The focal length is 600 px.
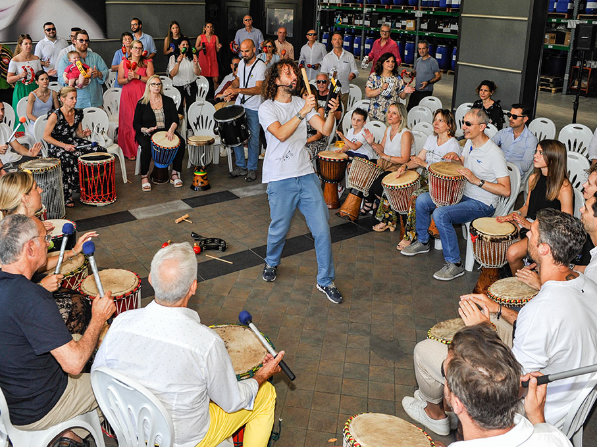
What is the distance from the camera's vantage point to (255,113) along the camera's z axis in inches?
299

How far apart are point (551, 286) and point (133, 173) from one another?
615 cm

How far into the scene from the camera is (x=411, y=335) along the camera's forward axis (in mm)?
4333

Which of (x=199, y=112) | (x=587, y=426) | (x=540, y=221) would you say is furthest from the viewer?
(x=199, y=112)

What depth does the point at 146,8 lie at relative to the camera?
11.8 m

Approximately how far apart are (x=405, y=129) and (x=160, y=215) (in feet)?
8.87

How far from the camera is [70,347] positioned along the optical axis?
260 centimetres

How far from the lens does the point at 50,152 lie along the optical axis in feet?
21.8

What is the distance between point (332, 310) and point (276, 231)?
77 cm

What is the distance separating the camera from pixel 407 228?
19.0 ft

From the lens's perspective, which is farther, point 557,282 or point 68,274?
point 68,274

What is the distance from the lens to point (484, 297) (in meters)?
3.11

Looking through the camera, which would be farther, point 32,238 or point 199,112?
point 199,112

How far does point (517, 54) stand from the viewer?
867cm

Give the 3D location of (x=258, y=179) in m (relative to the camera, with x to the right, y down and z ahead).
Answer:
(-0.52, -0.57, 7.78)

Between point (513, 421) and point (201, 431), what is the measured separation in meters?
1.28

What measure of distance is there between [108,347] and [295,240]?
139 inches

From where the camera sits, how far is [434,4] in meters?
13.8

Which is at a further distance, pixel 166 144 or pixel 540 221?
pixel 166 144

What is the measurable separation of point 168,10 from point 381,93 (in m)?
6.51

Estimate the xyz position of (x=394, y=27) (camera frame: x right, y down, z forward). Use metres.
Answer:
(2.51, -5.13, 15.82)

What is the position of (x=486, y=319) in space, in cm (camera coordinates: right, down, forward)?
(84, 43, 271)

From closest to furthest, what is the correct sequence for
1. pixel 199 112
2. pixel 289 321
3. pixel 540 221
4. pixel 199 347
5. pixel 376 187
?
pixel 199 347
pixel 540 221
pixel 289 321
pixel 376 187
pixel 199 112
